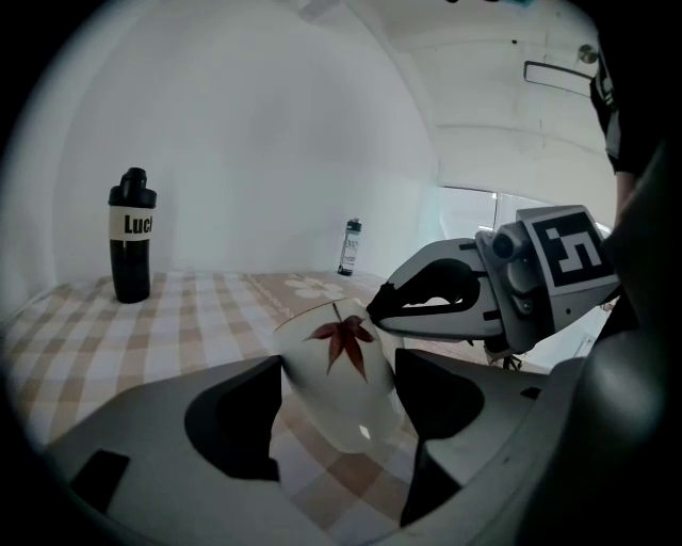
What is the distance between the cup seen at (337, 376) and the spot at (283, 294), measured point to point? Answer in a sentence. From the cup seen at (337, 376) to the spot at (283, 294) it is 32.0 cm.
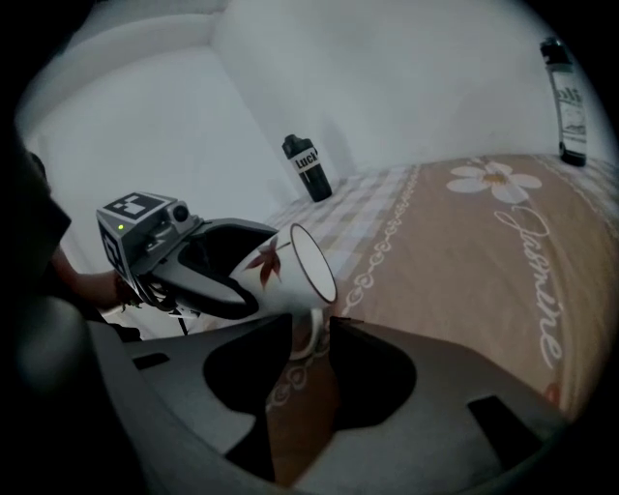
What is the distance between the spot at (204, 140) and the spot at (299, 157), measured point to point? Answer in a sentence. From the spot at (204, 140) to the spot at (299, 157) it is 45.9 cm.
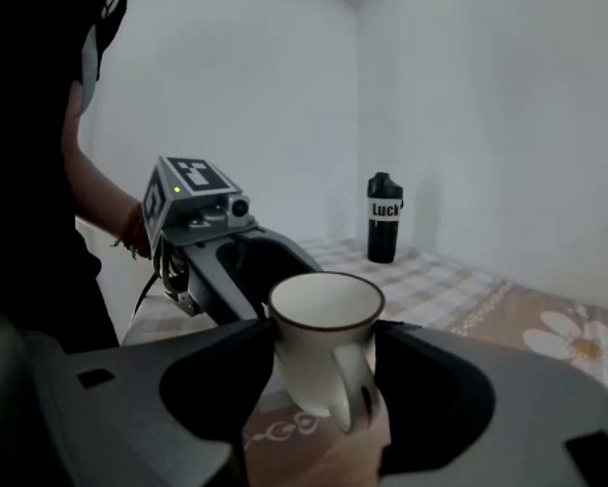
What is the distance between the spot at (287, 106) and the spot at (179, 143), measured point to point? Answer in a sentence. From the spot at (287, 106) to the spot at (179, 143) it is 38.3 cm.
